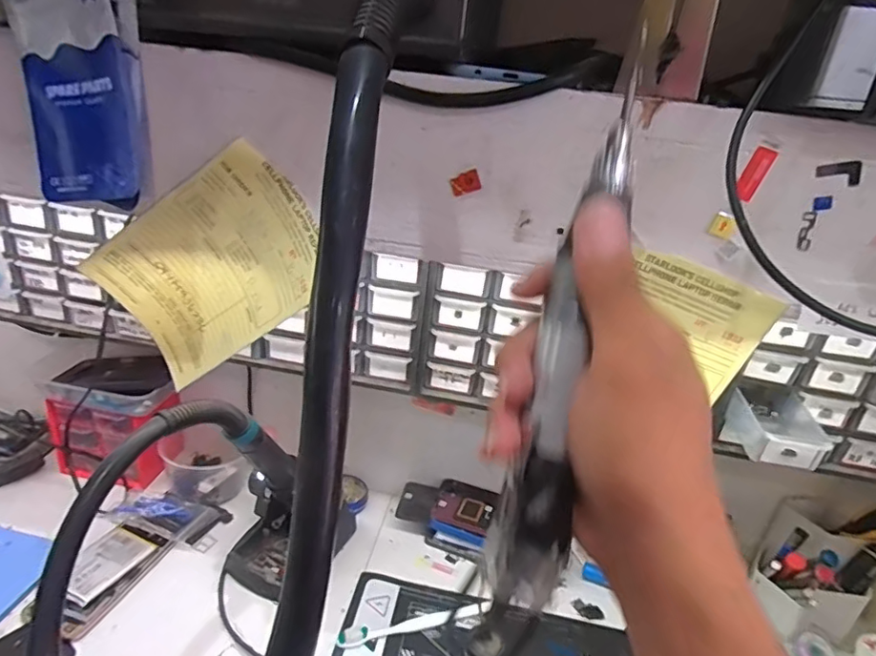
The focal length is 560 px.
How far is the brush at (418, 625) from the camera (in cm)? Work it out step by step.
Edges: (335, 640), (479, 616)
Real span parallel to the image plane ≈ 15.7 cm
Span in the image = √((479 − 335)² + (640 − 616)²) = 146 px
Distance = focal length × real span ÷ span in the image = 560 × 15.7 ÷ 146 = 60.2 cm
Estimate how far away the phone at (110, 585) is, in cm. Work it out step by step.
Edges: (163, 535), (63, 638)
Real span parallel to the image plane ≈ 15.5 cm
Span in the image = √((163 − 63)² + (638 − 535)²) = 144 px
Distance = focal length × real span ÷ span in the image = 560 × 15.5 ÷ 144 = 60.3 cm
